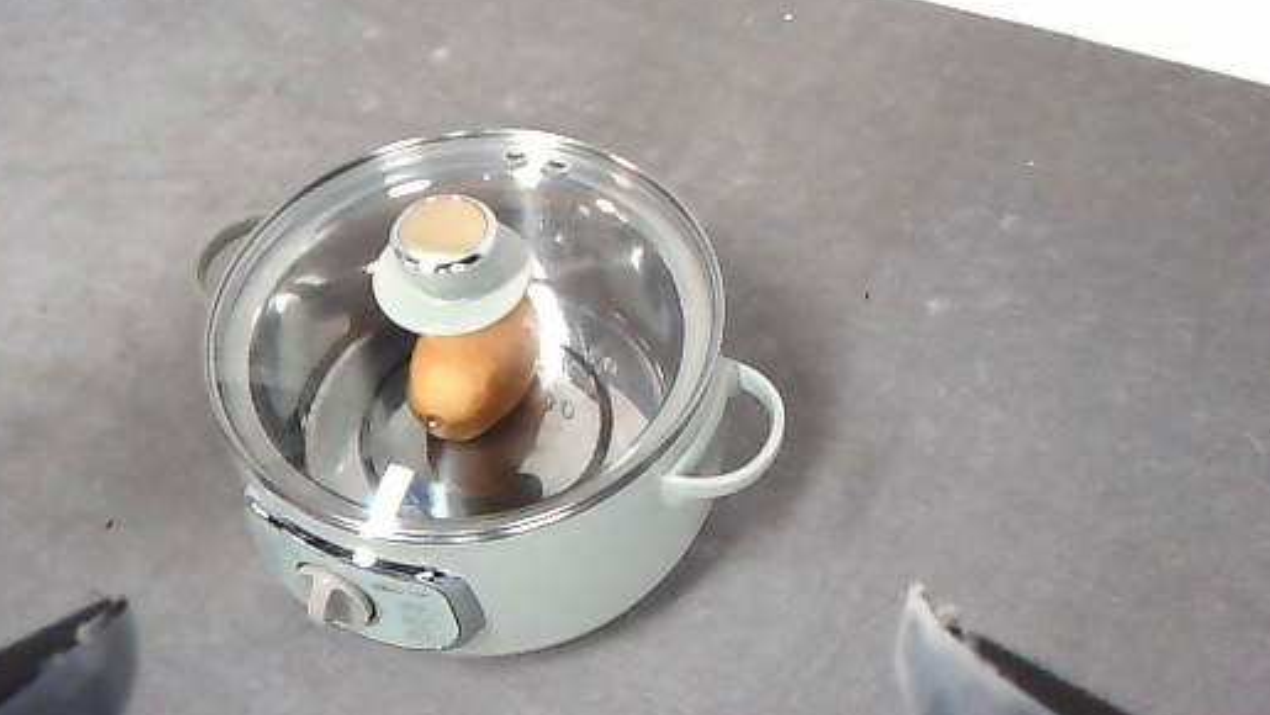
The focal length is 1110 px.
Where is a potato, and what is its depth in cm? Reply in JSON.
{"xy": [472, 375], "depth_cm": 53.2}
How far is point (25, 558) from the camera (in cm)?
61.2
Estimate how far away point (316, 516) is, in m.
0.460
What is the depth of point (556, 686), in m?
0.549
